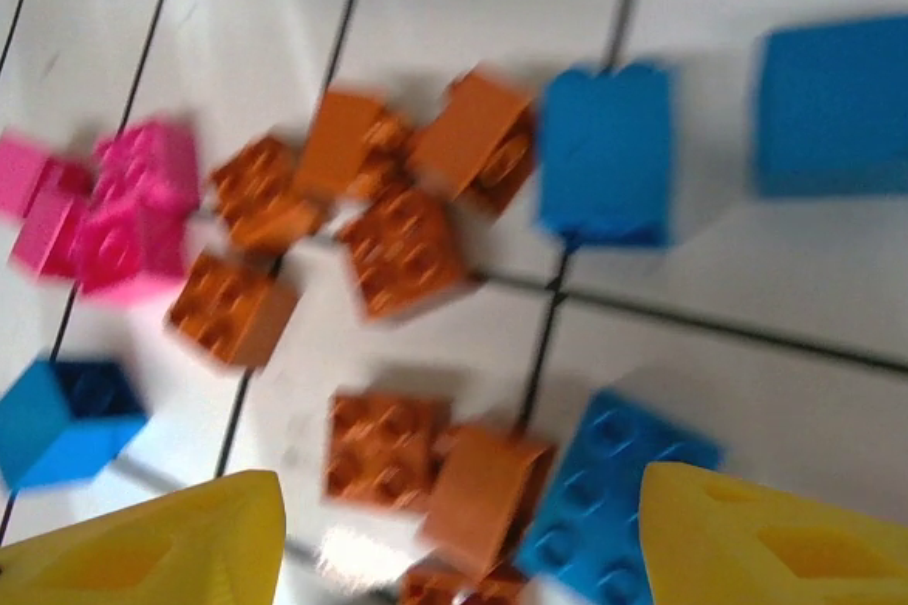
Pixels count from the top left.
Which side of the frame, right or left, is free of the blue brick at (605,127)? Left
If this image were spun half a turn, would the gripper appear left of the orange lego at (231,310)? Yes
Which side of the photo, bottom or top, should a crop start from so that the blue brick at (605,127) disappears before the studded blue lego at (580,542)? Top
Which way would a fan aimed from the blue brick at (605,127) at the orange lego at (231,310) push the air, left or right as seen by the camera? Left
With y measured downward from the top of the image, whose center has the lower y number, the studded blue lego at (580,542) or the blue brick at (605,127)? The blue brick
